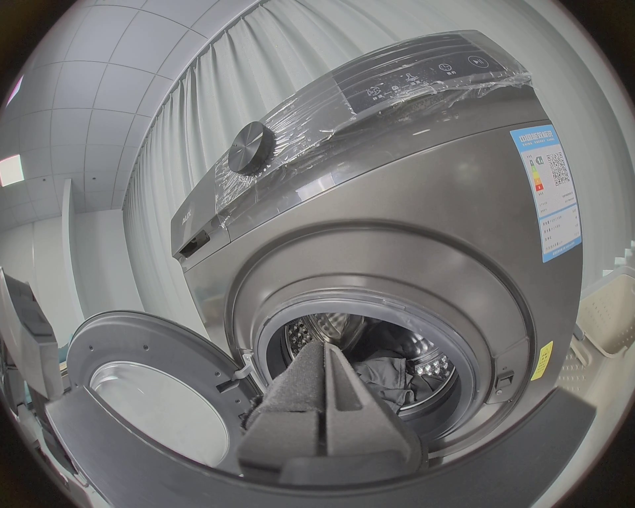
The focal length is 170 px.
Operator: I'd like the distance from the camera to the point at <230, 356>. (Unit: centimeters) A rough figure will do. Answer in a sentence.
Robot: The distance from the camera to the point at <230, 356> is 28 centimeters.
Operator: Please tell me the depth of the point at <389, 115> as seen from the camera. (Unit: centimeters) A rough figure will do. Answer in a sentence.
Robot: The camera is separated from the point at <389, 115> by 11 centimeters.
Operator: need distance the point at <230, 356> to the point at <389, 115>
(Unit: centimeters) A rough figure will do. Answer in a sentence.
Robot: The point at <230, 356> and the point at <389, 115> are 42 centimeters apart.
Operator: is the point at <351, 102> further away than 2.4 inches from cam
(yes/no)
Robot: yes
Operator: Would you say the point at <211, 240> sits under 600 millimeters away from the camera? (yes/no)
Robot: yes
